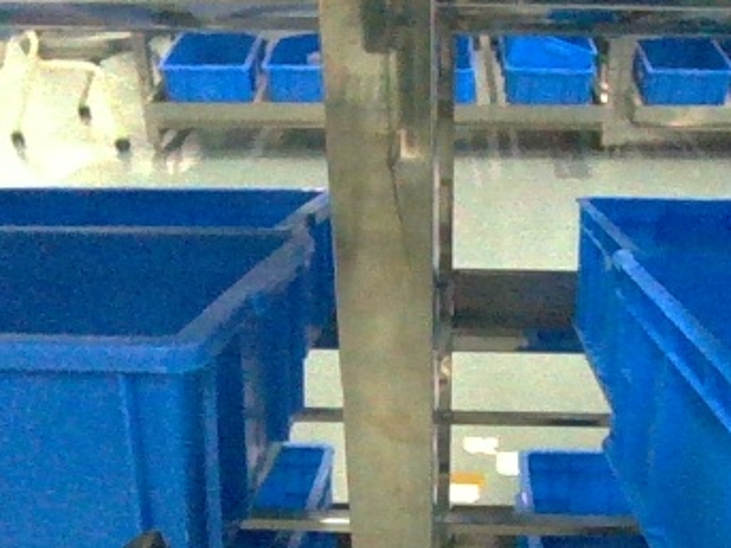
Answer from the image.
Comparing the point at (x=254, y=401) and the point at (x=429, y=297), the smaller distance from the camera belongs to the point at (x=429, y=297).
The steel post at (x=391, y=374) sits 34.5 cm from the camera.
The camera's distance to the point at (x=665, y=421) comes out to 52.0 cm.
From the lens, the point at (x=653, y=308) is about 55.3 cm away.
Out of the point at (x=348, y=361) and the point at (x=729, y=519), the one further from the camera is the point at (x=729, y=519).
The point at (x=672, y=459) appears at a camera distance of 50.6 cm.
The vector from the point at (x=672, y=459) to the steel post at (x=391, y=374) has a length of 25.1 cm.
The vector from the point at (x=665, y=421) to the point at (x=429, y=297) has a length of 26.4 cm.
